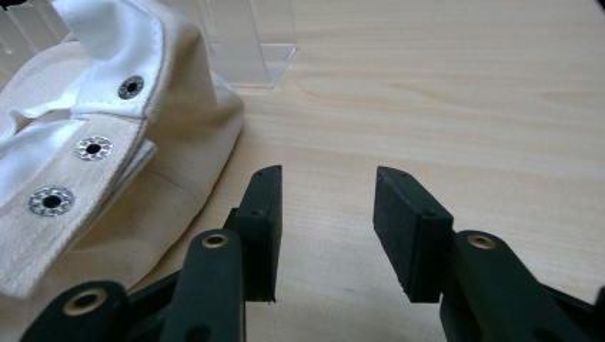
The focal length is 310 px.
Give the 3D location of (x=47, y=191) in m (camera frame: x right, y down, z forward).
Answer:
(-0.068, 0.006, 0.082)

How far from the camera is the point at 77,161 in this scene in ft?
0.292

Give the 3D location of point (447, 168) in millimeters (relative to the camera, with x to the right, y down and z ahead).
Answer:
(74, -1, 157)

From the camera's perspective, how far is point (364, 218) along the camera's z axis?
0.145m

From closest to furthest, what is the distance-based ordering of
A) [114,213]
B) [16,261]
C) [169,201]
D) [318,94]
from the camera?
[16,261], [114,213], [169,201], [318,94]

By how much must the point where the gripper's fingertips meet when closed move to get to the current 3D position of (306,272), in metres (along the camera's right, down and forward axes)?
(-0.007, 0.037, 0.019)

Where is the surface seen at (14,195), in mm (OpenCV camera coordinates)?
(-73, 6, 79)

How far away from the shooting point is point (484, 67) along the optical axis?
21.0cm

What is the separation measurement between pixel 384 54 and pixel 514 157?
126mm

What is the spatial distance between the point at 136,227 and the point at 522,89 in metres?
0.226

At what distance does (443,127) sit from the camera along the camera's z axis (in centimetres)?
17.7

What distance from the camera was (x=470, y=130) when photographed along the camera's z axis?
173 millimetres

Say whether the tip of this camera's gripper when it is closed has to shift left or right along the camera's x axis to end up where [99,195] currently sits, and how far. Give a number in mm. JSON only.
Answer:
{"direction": "left", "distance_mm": 66}

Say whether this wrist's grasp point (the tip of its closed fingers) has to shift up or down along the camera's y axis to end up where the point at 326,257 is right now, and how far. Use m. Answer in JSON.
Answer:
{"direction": "down", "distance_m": 0.031}

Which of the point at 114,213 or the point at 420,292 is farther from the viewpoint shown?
the point at 114,213

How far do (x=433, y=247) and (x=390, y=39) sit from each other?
22.6 centimetres

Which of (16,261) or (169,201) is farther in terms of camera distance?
(169,201)

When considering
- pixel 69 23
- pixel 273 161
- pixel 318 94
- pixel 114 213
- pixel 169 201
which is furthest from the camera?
pixel 318 94

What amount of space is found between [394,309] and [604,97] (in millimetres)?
175

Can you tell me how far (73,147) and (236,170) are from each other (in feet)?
0.305

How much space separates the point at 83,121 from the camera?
0.099 meters

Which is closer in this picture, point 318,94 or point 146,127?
point 146,127

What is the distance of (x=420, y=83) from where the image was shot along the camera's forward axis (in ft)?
0.683

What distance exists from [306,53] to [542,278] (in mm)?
218

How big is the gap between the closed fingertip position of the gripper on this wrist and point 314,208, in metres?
0.042

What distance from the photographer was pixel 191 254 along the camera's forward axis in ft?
0.210

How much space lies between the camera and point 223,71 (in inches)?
9.12
